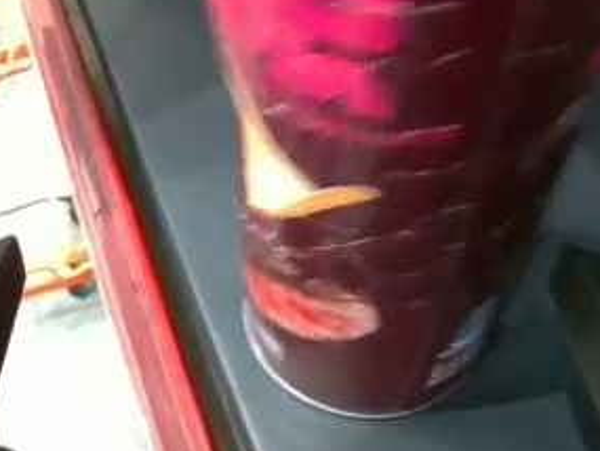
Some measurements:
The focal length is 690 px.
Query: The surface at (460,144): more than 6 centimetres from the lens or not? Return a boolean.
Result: true
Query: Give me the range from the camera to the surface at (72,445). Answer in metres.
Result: 1.042 metres
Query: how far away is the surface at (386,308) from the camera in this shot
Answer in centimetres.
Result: 13.0 centimetres
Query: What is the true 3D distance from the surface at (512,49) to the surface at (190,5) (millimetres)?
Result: 218 millimetres
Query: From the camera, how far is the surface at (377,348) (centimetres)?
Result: 14.3 centimetres
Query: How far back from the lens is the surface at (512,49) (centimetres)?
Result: 8.4 centimetres
